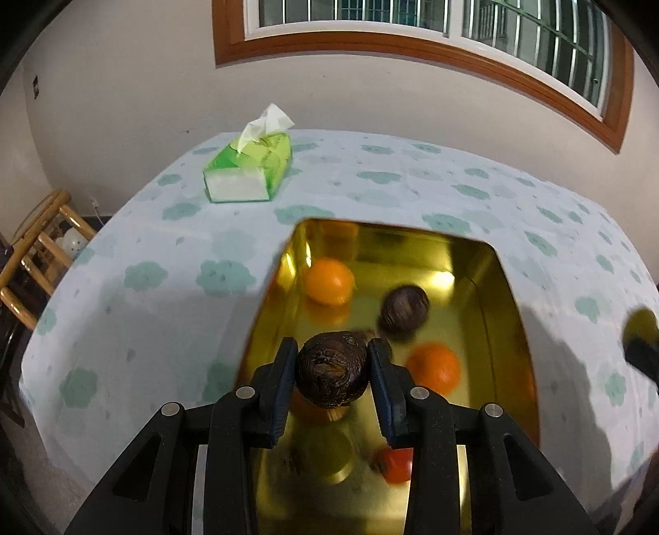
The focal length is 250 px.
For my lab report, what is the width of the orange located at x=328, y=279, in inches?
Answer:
approx. 1.5 in
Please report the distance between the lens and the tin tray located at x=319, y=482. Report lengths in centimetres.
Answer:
approx. 12.0 cm
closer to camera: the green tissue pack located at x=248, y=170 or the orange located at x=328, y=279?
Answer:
the orange
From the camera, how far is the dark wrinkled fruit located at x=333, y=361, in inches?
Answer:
approx. 4.0 in
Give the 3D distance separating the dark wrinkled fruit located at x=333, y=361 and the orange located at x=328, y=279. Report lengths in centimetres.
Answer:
approx. 9.5 cm
